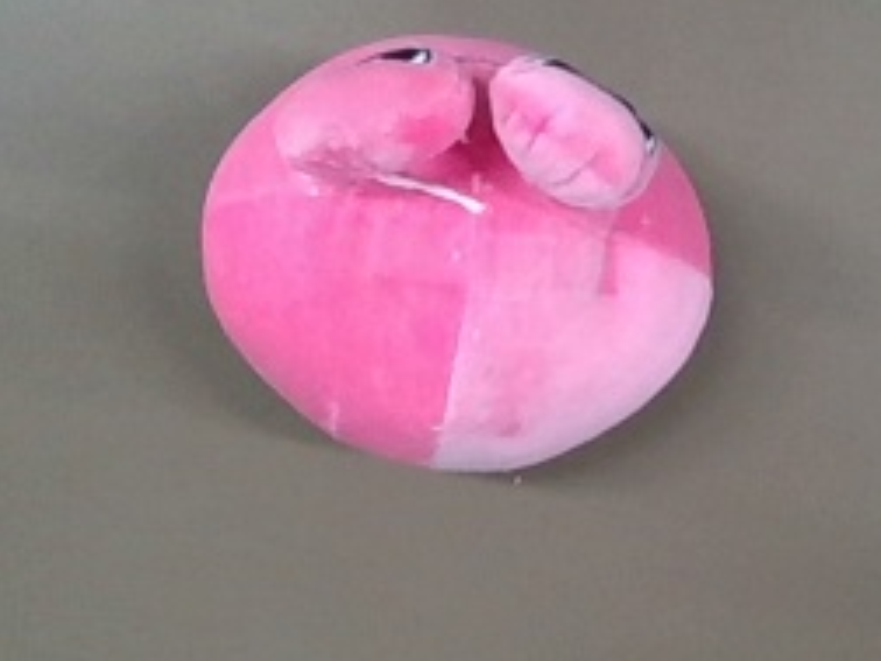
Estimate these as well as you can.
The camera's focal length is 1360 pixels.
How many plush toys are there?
One
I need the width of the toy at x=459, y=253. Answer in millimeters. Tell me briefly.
164 mm wide.
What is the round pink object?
A plush toy
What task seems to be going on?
Possibly picking up a plush toy
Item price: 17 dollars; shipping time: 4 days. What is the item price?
The item price is 17 dollars.
